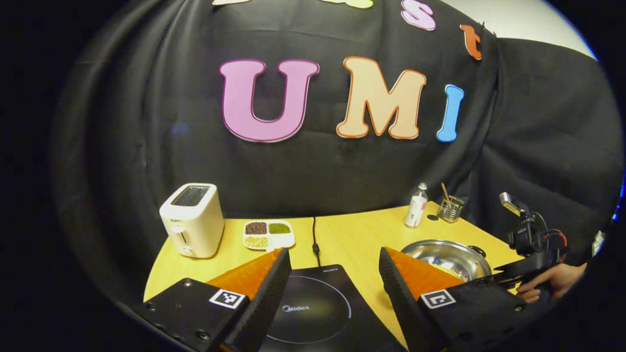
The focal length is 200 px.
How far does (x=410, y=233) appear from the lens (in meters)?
0.57

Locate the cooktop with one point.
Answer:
(317, 312)

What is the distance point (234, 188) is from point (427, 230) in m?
0.69

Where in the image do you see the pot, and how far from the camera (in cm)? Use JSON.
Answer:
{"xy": [448, 257], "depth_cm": 37.5}

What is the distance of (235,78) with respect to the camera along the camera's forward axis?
0.47 m

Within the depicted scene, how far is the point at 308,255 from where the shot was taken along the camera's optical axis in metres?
0.48

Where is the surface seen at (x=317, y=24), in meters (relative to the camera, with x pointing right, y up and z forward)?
(-0.006, 0.532, 0.426)

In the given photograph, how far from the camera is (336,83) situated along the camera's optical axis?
1.700 ft

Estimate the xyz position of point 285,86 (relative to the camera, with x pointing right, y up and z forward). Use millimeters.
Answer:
(-86, 291, 506)

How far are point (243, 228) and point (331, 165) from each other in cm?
37.2

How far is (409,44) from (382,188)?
63.8cm

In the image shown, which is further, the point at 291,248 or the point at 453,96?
the point at 453,96

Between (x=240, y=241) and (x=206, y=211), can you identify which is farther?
(x=240, y=241)

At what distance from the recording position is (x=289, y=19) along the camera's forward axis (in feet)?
1.35

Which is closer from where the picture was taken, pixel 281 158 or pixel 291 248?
pixel 291 248

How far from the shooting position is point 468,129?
0.66m

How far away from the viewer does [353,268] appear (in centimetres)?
43.6

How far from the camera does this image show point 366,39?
461mm

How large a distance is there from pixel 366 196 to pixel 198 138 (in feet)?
2.09
